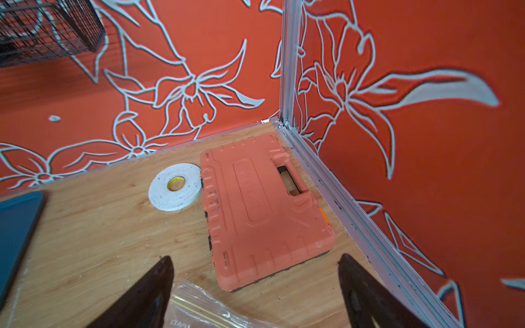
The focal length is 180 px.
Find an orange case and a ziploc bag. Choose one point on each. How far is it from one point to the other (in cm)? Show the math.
Orange case: at (270, 229), depth ≈ 29.1 cm
Ziploc bag: at (194, 310), depth ≈ 27.3 cm
Gap in the image plane ≈ 15.7 cm
Depth gap = 29.1 − 27.3 = 1.8 cm
Straight-line distance = √(gap in the image plane² + depth gap²) = √(15.7² + 1.8²) = 15.8 cm
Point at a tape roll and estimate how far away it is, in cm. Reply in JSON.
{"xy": [168, 201], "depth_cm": 39.8}
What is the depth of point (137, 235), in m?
0.358
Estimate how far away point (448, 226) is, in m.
0.248
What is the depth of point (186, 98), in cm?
51.7
